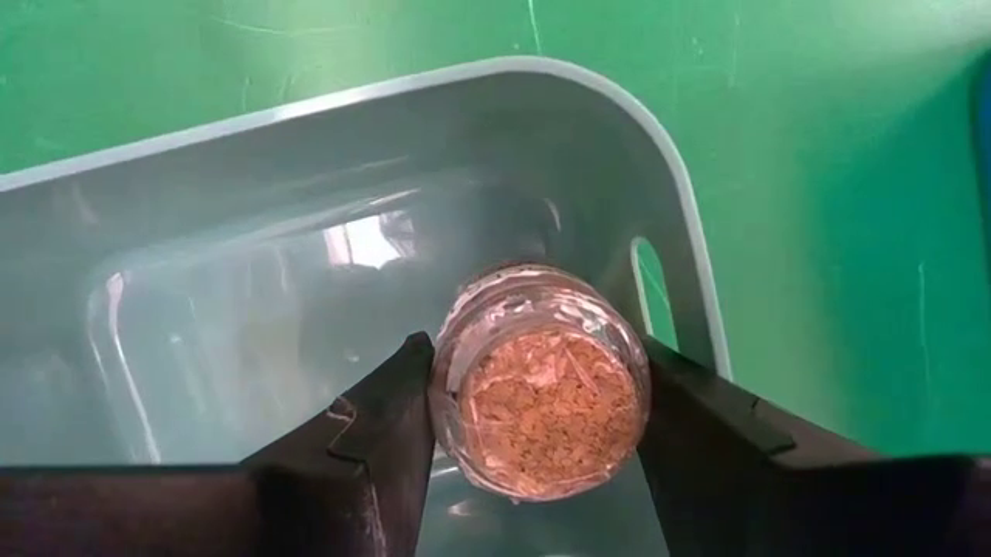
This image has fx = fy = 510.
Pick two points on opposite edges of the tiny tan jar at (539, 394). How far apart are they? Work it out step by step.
Real span ≈ 4.6 cm
Endpoints: (539, 265), (539, 500)
Span in pixels = 500 - 265 = 235 px
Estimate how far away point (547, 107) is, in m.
0.139
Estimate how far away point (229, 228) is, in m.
0.137
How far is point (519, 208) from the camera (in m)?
0.141
